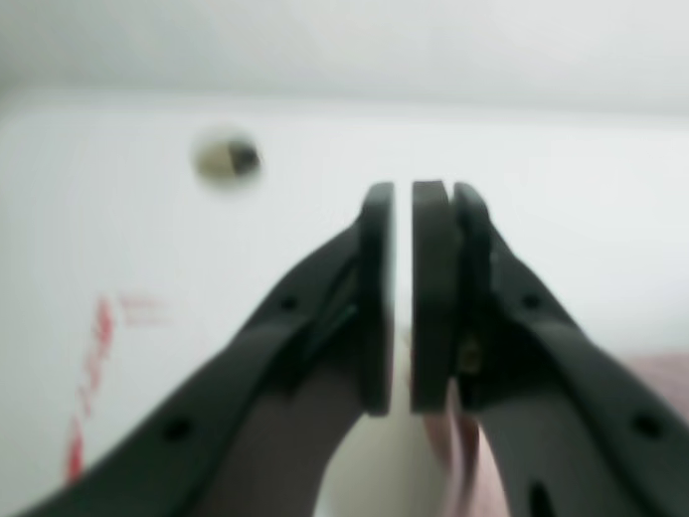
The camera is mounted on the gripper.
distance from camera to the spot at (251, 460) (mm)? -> 68 mm
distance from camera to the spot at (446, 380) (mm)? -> 98 mm
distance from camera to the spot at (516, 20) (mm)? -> 482 mm
